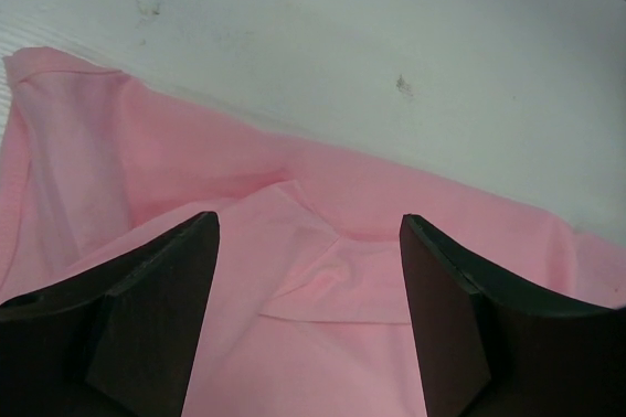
Is the pink cloth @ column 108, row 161 left or right of the gripper, and by how much? No need to be exact. Use a full sentence.
=> The lateral offset of the pink cloth from the gripper fingertips is 0.11 m to the left.
